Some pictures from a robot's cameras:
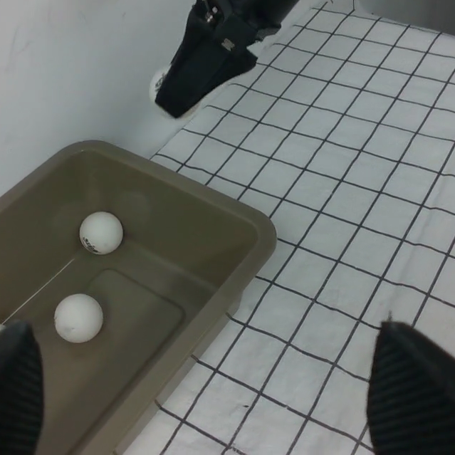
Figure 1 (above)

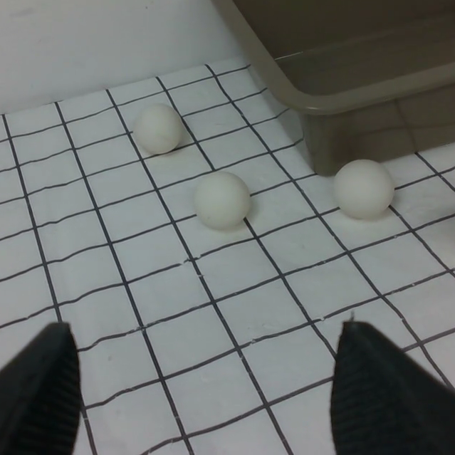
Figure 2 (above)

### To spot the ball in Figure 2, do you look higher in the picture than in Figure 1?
Yes.

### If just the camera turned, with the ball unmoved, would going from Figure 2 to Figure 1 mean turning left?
No.

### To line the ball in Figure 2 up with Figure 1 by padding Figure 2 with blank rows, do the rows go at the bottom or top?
Top.

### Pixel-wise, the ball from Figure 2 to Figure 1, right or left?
Left.

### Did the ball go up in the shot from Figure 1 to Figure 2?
Yes.

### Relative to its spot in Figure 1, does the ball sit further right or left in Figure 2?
Right.

